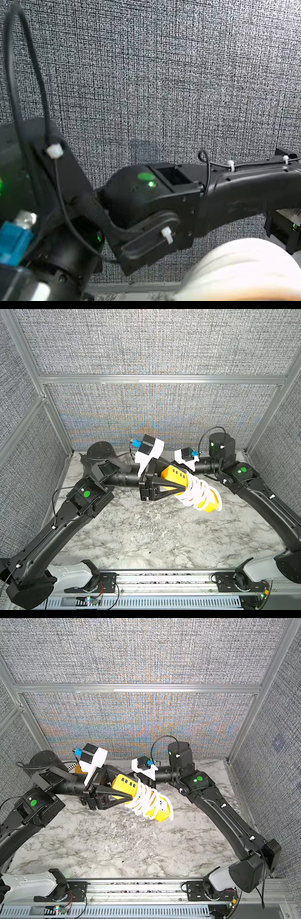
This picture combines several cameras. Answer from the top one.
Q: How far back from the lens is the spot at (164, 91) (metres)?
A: 0.663
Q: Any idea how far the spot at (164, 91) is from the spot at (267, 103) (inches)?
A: 9.7
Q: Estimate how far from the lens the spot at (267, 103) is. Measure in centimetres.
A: 63.4
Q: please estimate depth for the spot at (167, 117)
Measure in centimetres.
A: 68.1
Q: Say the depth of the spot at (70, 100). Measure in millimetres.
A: 700
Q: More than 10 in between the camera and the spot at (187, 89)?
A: yes
